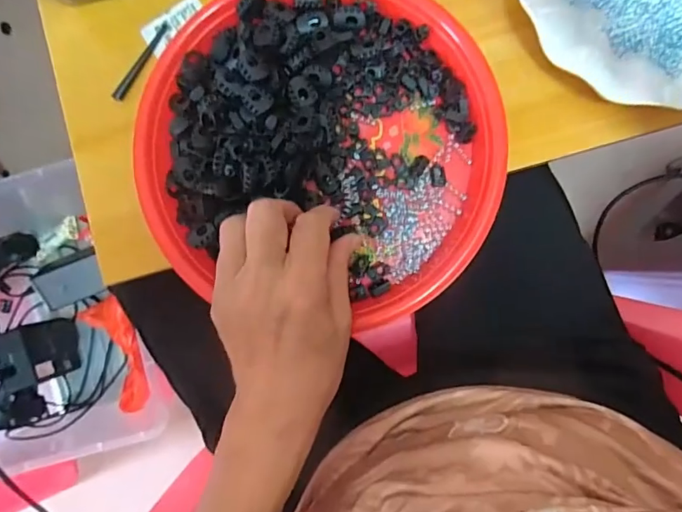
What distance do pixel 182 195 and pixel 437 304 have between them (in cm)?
28.7

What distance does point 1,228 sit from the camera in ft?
2.260

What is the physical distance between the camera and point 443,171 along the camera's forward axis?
12.77 inches

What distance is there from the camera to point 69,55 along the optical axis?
35.3 centimetres

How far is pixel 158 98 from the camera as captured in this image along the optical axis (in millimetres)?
324

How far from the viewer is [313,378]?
0.882 feet

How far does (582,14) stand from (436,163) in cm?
14.3

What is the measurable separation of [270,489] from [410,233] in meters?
0.176

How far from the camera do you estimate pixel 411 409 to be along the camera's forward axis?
352 millimetres

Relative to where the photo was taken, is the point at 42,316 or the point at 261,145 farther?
the point at 42,316

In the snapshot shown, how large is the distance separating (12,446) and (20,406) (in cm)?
6.6

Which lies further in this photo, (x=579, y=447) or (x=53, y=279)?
(x=53, y=279)

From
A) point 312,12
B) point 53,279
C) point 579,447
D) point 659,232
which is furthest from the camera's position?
point 659,232

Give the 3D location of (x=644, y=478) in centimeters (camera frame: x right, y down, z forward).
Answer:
(17.5, 12.7, 27.4)

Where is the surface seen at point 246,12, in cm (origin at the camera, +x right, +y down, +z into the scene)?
(-6.4, -16.5, 31.7)

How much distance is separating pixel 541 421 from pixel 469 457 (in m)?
0.055

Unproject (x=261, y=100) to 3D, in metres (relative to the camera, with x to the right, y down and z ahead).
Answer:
(-0.051, -0.100, 0.302)

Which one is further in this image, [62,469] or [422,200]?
[62,469]

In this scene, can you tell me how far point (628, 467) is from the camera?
0.278 metres

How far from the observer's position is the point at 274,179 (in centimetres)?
31.1

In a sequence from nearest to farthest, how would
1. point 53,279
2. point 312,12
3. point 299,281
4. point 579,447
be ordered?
point 299,281 < point 579,447 < point 312,12 < point 53,279

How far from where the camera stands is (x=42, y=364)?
0.591 metres

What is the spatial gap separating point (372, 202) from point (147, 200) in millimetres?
151
